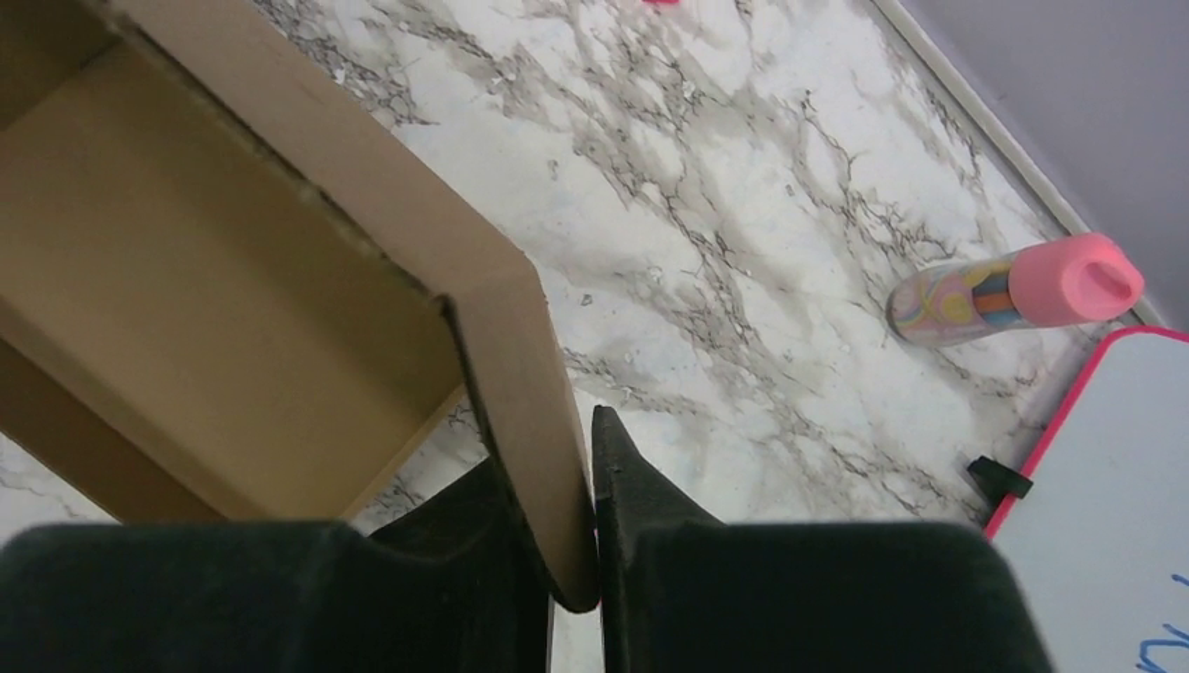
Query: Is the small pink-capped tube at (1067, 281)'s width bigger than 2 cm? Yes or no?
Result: Yes
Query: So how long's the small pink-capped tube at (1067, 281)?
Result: Around 13.0 cm
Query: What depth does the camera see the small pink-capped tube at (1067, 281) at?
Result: Around 27.4 cm
